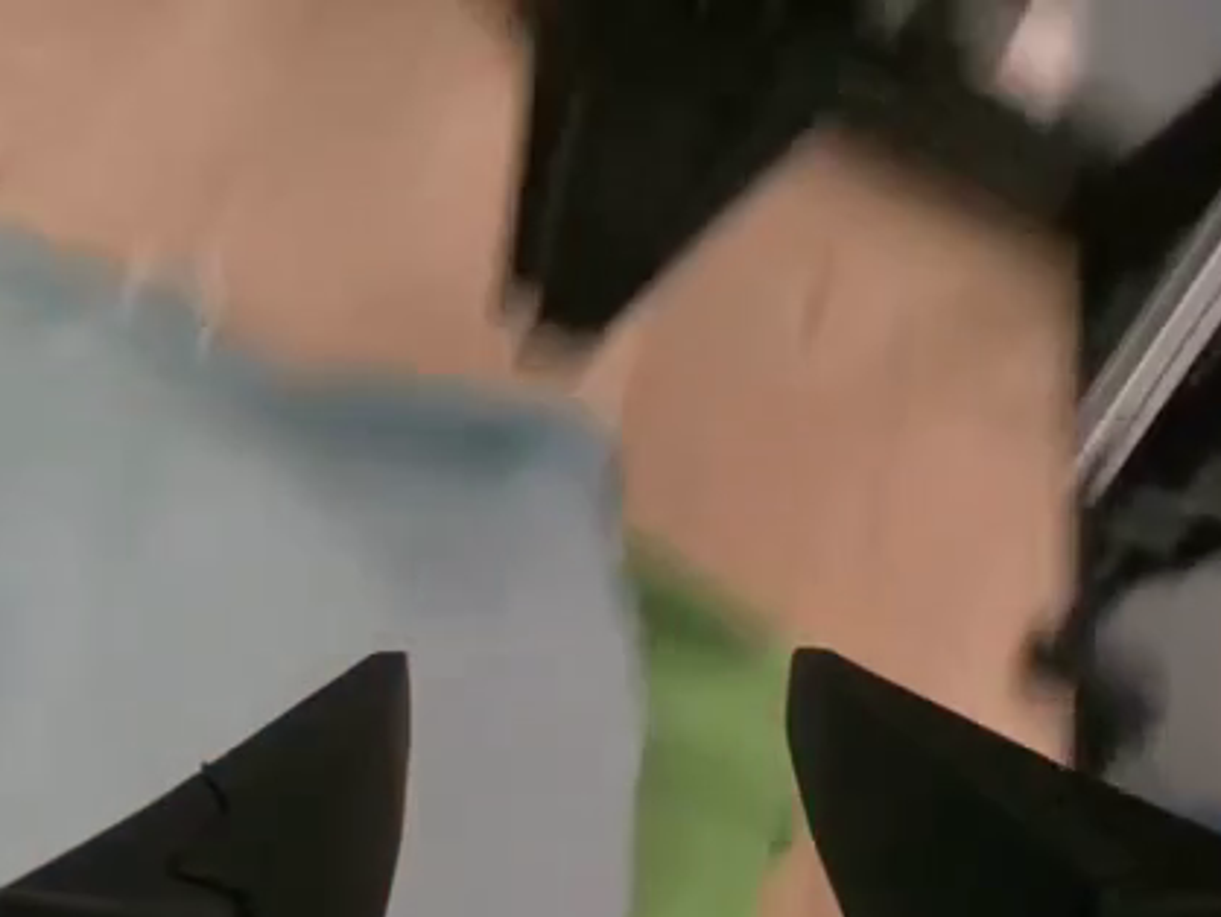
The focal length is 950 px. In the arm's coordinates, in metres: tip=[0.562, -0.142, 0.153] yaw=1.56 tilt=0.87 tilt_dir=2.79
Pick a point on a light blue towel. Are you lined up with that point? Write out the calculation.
Light blue towel: at (124, 527)
Going straight down, the gripper lands at: (340, 856)
Offset right in the image ≈ -0.063 m
Offset up in the image ≈ 0.075 m
Image right, in the arm's axes = (cos(yaw), sin(yaw)) = (cos(1.56), sin(1.56)) = (0.011, 1.000)
Image up, in the arm's axes = (-sin(yaw), cos(yaw)) = (-1.000, 0.011)
Move = offset right · image right + offset up · image up = -0.063 · (0.011, 1.000) + 0.075 · (-1.000, 0.011) = (-0.076, -0.062) m
Goal = tip + move = (0.562, -0.142) + (-0.076, -0.062) = (0.486, -0.204) m
Distance to move = √((-0.076)² + (-0.062)²) = 0.098 m
Lined up (within 0.02 m)? 0.098 ≥ 0.02, so no
